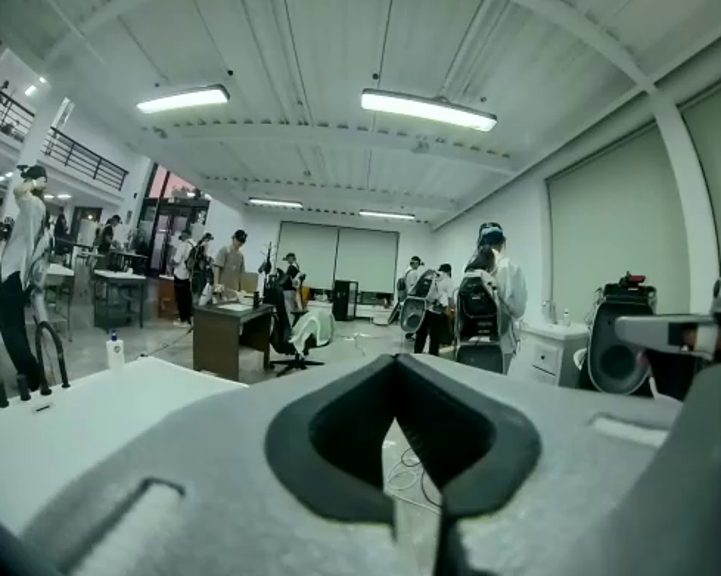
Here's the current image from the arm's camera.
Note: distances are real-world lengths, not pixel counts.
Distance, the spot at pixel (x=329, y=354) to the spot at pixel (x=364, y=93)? Approximately 3.11 m.
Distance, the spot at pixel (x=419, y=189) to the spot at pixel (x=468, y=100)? Approximately 2.23 m.
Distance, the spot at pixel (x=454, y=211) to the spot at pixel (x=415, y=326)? Approximately 2.68 m.
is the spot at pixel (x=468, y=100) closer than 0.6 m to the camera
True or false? False.
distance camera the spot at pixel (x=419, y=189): Approximately 3.64 m.
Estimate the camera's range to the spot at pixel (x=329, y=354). Approximately 3.23 m.
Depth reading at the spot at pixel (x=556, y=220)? Approximately 1.91 m.
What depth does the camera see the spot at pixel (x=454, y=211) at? Approximately 3.95 m.
